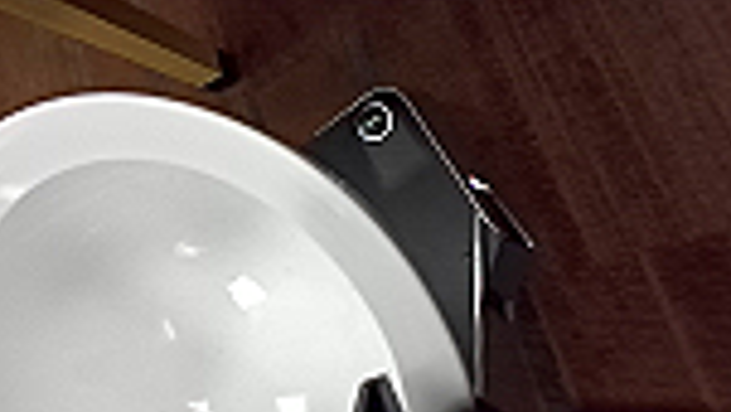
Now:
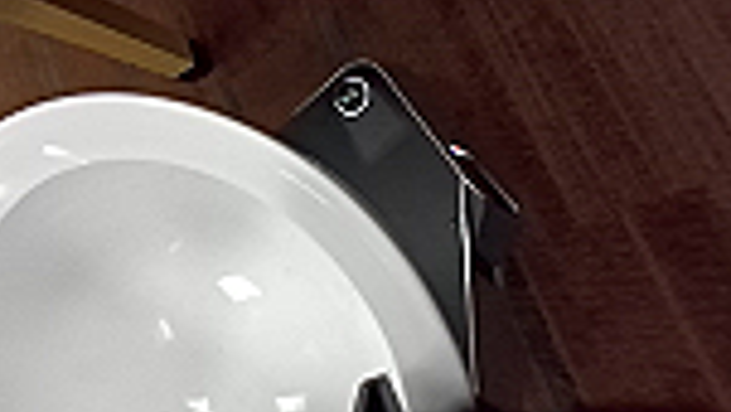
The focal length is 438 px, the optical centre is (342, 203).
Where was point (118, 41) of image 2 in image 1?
[150, 50]
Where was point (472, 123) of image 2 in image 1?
[491, 153]
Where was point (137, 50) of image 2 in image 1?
[168, 60]
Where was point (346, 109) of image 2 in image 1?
[368, 133]
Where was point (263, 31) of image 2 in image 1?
[291, 47]
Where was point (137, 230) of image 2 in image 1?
[171, 278]
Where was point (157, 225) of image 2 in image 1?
[190, 275]
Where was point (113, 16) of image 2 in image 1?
[147, 27]
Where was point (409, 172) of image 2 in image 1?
[427, 202]
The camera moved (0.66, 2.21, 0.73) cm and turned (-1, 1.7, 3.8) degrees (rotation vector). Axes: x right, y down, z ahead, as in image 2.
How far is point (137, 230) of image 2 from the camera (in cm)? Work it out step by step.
Same point in image 1: (171, 278)
Lens distortion: small
Corrected for the turn = (171, 278) rotated by (1, -1.7, -3.8) degrees = (162, 283)
Shift in y = 283 - 230 = 53 px
Pixels from centre = 283 - 203 = 80 px
Depth = (focal length * move down - pixels from centre * move ahead) / shift = (438 * 2.21 - 80 * 0.73) / 53 = (967.98 - 58.4) / 53 = 909.58 / 53 = 17.2 cm
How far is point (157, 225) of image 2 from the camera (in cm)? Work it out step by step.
Same point in image 1: (190, 275)
Lens distortion: small
Corrected for the turn = (190, 275) rotated by (1, -1.7, -3.8) degrees = (181, 278)
Shift in y = 278 - 225 = 53 px
Pixels from centre = 278 - 203 = 75 px
Depth = (focal length * move down - pixels from centre * move ahead) / shift = (438 * 2.21 - 75 * 0.73) / 53 = (967.98 - 54.75) / 53 = 913.23 / 53 = 17.2 cm
